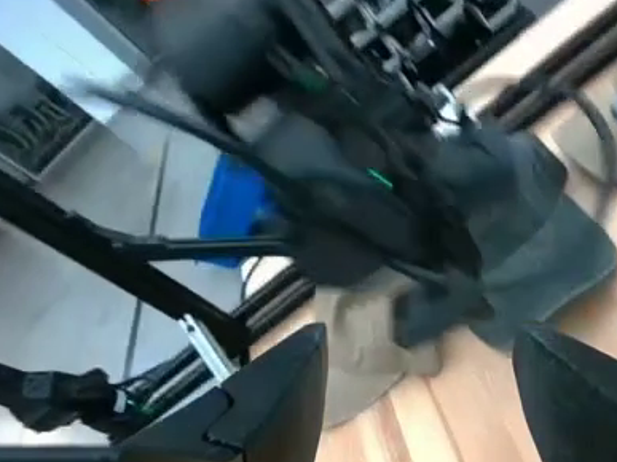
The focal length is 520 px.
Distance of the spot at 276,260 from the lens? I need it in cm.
The spot at 276,260 has a depth from the camera of 81.8 cm.
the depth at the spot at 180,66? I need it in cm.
Along the camera's viewing axis, the spot at 180,66 is 27.0 cm out.
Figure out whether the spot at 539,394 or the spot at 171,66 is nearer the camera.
Comparing the spot at 171,66 with the spot at 539,394, the nearer to the camera is the spot at 539,394.
